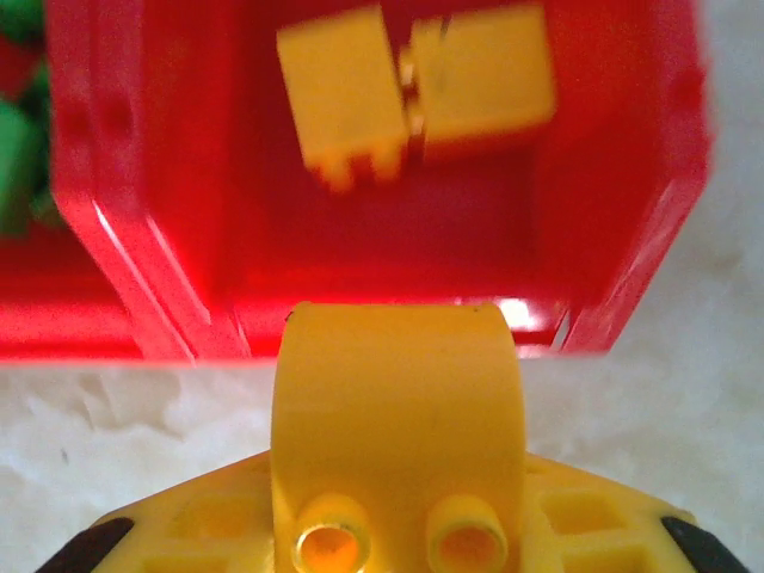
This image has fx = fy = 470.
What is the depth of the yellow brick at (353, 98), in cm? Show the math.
Physical span ≈ 3.2 cm
Edge pixels: (292, 113), (399, 88)
Span in the image = √((399 - 292)² + (113 - 88)²) = 110 px
Depth = focal length × physical span / span in the image = 470 × 3.2 / 110 = 13.7 cm
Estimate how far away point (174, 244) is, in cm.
10.5
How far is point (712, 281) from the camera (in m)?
0.164
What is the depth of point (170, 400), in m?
0.174
